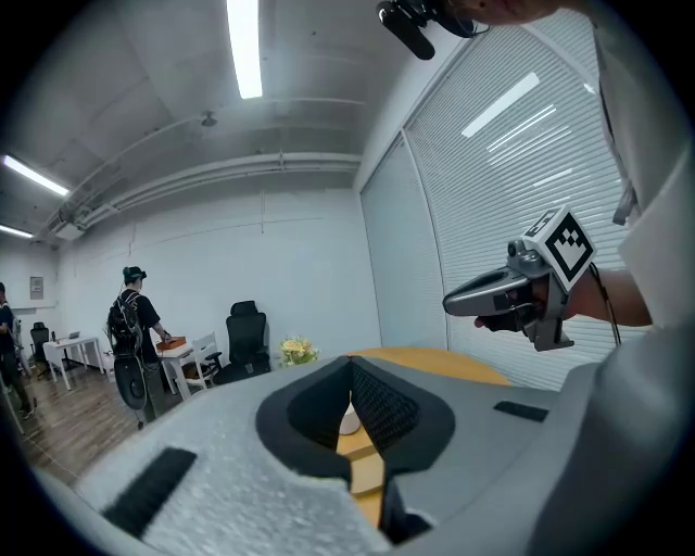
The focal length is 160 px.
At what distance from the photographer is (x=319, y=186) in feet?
7.570

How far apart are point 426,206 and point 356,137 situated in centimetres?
178.8

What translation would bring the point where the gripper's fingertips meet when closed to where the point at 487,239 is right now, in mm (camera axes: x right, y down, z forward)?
(725, -249, 592)

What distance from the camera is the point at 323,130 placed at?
204.5 cm

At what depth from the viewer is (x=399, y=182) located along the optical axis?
132.8 cm

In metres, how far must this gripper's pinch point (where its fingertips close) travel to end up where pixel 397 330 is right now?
1.740

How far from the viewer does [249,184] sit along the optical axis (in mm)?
2078

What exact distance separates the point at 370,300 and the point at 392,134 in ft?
6.413

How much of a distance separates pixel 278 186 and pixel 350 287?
1851 mm

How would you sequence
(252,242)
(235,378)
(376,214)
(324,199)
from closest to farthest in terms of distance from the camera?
1. (235,378)
2. (376,214)
3. (252,242)
4. (324,199)

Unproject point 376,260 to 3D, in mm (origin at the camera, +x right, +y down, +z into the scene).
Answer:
(349, -203, 1996)

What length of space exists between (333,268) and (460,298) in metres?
2.051

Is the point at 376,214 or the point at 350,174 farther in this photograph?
the point at 350,174

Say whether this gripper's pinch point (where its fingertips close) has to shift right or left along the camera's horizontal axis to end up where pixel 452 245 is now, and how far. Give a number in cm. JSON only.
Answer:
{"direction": "right", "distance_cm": 65.2}

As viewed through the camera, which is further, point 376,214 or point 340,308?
point 340,308

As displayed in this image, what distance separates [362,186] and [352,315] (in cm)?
175.6

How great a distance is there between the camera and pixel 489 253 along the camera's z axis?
2.301ft

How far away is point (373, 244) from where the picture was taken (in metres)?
2.036

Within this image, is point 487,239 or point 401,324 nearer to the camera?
point 487,239

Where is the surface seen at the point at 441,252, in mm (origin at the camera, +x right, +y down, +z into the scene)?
(631, -163, 1015)

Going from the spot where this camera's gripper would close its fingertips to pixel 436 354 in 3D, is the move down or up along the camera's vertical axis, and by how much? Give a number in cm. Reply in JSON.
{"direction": "down", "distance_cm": 40.1}

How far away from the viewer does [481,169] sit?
633 mm

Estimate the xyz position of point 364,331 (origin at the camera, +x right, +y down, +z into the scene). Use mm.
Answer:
(229, 779, 2226)

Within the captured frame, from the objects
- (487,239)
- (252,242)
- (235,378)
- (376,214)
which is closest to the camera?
(487,239)

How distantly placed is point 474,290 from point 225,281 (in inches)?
98.67

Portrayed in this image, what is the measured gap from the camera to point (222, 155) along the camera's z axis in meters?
1.831

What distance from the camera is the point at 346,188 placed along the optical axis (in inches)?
93.71
